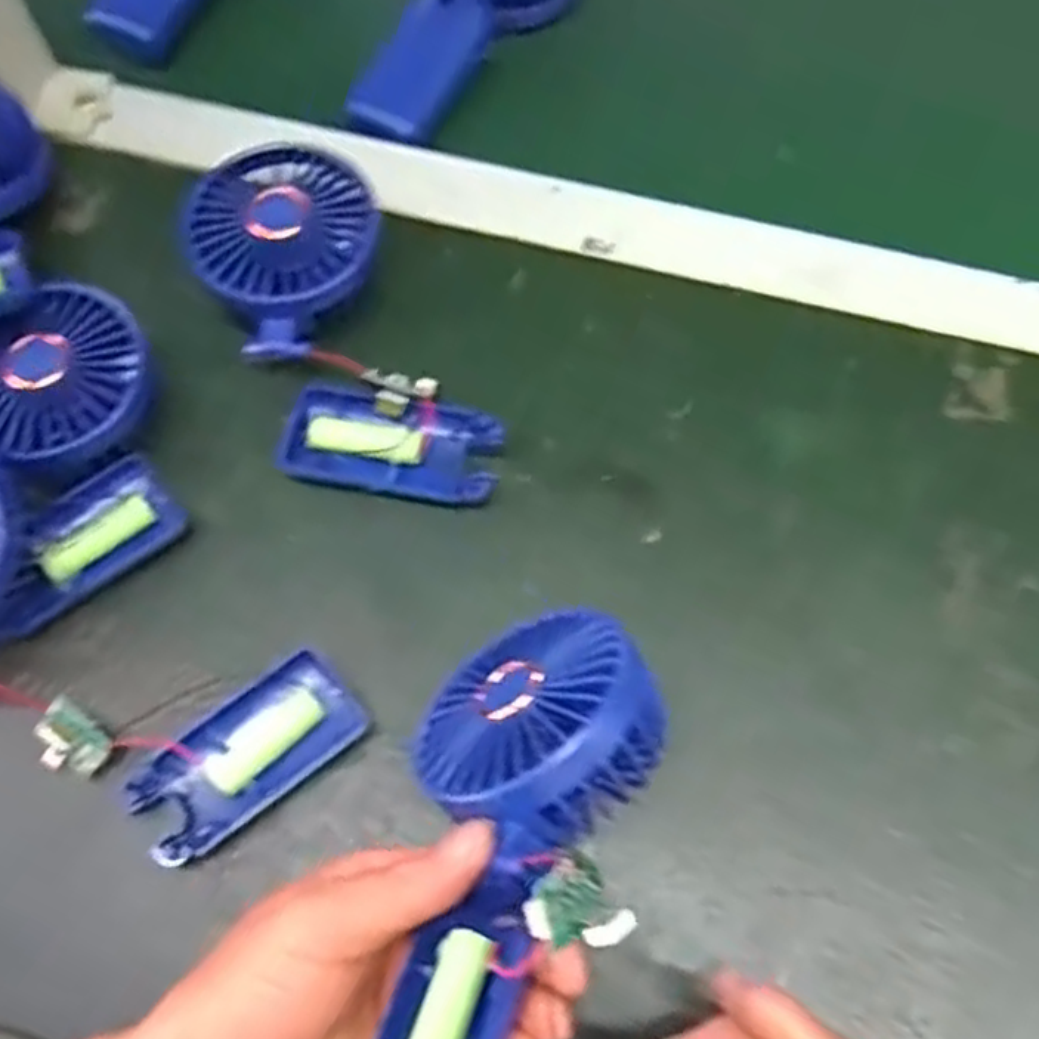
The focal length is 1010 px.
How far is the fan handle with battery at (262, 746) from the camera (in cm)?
40.4
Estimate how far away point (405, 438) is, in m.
0.433
